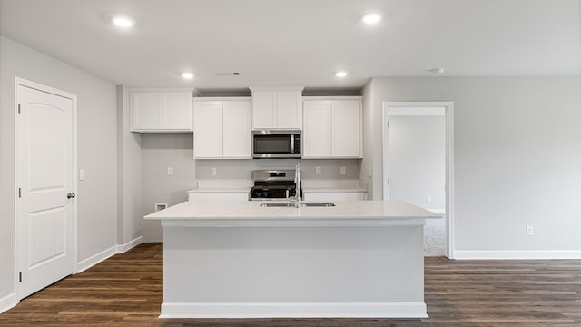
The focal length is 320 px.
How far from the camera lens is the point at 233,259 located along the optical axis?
104 inches

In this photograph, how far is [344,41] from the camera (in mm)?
2949

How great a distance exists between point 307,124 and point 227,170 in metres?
1.49

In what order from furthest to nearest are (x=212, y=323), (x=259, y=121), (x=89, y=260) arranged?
(x=259, y=121) > (x=89, y=260) > (x=212, y=323)

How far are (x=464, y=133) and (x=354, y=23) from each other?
2.53 m

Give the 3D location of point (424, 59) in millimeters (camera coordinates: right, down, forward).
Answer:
(1438, -1116, 3480)

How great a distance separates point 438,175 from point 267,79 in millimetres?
5480

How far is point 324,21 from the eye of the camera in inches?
99.1

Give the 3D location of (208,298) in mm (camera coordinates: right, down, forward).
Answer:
(-666, 1093, 2627)

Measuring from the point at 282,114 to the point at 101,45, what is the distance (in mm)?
2414

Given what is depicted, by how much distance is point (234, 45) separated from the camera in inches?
121

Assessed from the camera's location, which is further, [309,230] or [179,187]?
[179,187]

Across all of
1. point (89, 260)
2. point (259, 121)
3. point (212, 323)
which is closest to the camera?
point (212, 323)

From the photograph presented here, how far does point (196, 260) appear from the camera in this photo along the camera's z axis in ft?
8.61

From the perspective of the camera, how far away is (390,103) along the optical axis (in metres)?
4.23

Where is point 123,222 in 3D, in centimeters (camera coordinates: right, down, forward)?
(-238, 83, 461)

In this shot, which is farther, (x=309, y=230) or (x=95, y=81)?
(x=95, y=81)

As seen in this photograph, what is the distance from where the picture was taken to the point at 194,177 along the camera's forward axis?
5.20 m

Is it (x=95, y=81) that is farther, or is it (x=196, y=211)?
(x=95, y=81)

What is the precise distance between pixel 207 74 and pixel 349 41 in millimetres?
1928

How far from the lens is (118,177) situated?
181 inches

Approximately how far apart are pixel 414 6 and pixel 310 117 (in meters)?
2.62

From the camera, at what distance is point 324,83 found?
4559mm
